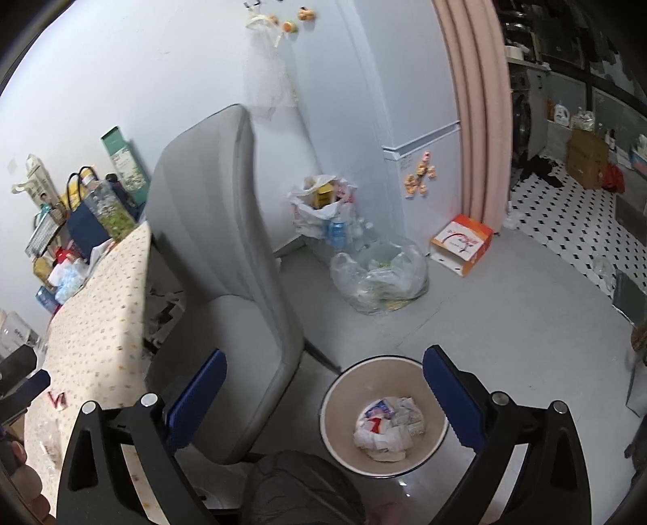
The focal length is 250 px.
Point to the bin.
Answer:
(335, 435)

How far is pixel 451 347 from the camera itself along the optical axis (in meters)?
0.809

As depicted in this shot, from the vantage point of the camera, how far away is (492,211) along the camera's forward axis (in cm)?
94.0

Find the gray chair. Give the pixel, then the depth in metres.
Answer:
(226, 283), 0.661 metres

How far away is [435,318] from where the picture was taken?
0.909 metres

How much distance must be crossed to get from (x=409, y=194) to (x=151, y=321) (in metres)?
1.336

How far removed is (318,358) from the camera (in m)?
0.750

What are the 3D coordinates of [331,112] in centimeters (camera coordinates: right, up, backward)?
(3.1, 61.7, -78.5)

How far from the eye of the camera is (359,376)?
1.606 ft

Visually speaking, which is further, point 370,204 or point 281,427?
point 370,204

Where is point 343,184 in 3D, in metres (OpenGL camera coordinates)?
(0.089, 0.414, -1.052)

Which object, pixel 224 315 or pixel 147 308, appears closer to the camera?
pixel 224 315

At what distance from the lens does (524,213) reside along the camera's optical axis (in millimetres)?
1095

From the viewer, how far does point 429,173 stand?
820mm

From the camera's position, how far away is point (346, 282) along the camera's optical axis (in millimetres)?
934

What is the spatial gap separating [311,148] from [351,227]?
0.480 metres

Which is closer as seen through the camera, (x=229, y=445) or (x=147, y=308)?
(x=229, y=445)

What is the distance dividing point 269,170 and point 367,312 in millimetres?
787

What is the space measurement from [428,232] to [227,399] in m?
0.978
